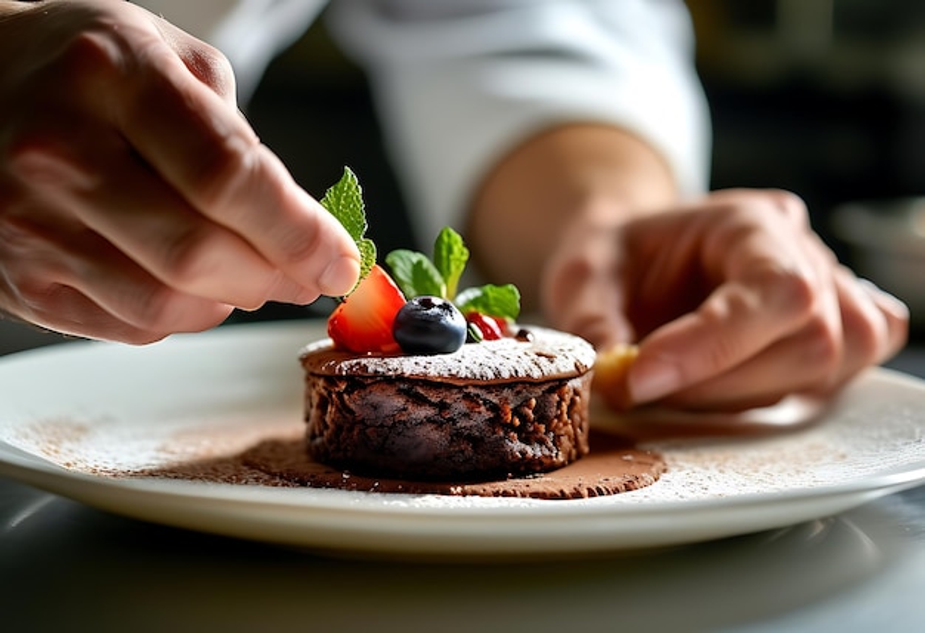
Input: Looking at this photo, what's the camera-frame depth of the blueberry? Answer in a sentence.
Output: From the viewpoint of this photo, the blueberry is 431 mm away.
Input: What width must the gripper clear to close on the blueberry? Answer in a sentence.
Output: The physical width of the blueberry comes out to 18 mm.
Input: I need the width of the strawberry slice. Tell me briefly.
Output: Measured across, the strawberry slice comes to 18 mm.
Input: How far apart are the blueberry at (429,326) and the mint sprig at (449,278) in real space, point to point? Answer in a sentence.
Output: The blueberry at (429,326) and the mint sprig at (449,278) are 42 mm apart.
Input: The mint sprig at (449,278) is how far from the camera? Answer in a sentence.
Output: The camera sees the mint sprig at (449,278) at a depth of 471 mm.
